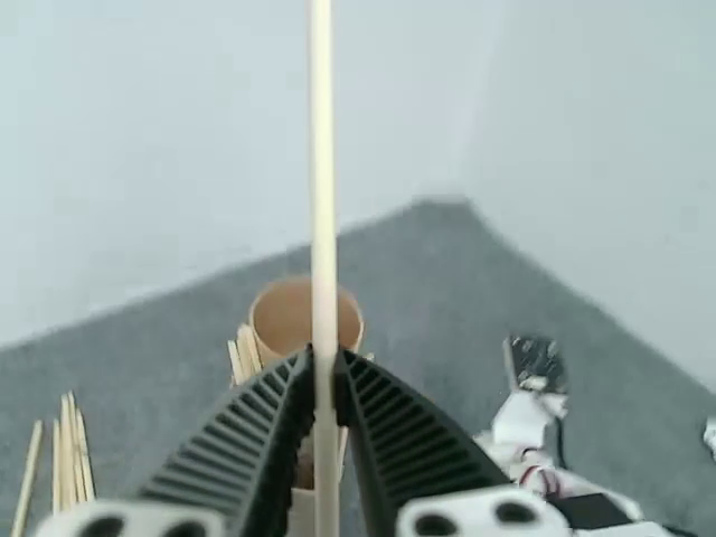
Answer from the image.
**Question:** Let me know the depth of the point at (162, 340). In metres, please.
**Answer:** Approximately 0.521 metres.

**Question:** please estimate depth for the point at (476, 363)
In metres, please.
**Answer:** Approximately 0.565 metres.

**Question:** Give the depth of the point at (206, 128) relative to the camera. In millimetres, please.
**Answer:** Approximately 479 millimetres.

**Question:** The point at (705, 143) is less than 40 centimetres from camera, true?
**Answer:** No.

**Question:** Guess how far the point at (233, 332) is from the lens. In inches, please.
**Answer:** Approximately 21.4 inches.

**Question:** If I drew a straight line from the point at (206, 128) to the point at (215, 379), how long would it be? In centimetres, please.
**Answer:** Approximately 24.2 centimetres.

